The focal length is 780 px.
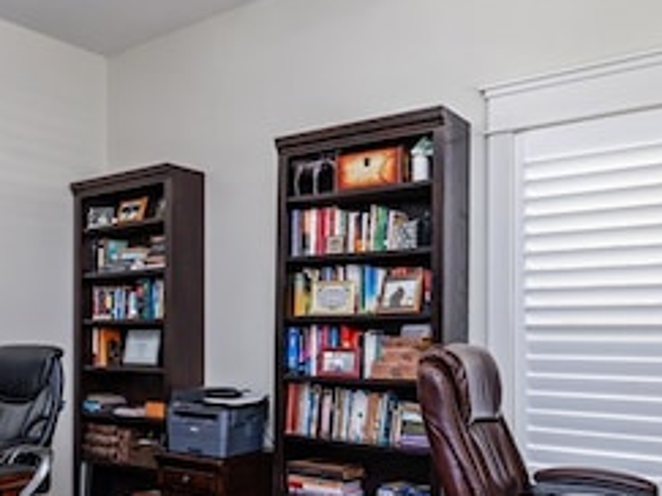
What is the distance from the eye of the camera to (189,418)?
3629 millimetres

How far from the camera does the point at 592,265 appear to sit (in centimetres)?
338

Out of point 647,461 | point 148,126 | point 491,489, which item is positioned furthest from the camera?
point 148,126

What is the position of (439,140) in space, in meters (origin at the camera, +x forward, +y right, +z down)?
(3.42, 0.40, -0.42)

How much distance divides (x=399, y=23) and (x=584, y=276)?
142cm

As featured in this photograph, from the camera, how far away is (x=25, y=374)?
122 inches

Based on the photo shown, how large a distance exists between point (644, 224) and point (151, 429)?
2.51 meters

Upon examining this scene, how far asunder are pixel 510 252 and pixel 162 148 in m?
2.08

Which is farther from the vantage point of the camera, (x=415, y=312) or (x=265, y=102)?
(x=265, y=102)

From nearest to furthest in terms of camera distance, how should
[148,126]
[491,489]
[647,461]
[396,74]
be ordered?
[491,489], [647,461], [396,74], [148,126]

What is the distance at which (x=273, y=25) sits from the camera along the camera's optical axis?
13.9 feet

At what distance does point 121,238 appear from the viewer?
14.7 feet

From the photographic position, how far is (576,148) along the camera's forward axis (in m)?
3.45

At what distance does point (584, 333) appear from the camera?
3.39m

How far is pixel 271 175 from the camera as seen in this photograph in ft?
13.6

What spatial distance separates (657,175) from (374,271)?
42.9 inches

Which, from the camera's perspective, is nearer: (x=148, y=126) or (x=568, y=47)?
(x=568, y=47)

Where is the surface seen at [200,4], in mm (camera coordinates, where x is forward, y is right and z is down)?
(4272, -721, -1293)

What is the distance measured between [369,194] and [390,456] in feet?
3.85

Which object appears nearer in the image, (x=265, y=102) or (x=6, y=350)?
(x=6, y=350)

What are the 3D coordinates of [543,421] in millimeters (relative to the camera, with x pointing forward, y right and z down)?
(3422, 831, 720)

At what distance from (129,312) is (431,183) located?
5.97 ft

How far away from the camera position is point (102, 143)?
482 centimetres
